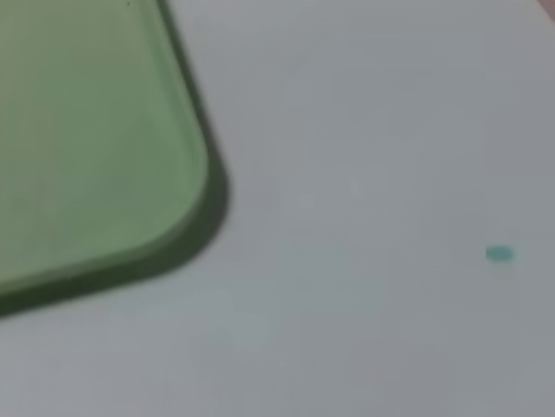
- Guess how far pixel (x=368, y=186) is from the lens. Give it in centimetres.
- Maybe 40.3 cm.
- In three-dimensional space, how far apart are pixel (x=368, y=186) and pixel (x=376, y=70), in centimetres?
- I'd say 4.6 cm.
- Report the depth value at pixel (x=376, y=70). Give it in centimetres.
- It's roughly 42.8 cm from the lens.
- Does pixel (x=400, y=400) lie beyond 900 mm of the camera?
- no
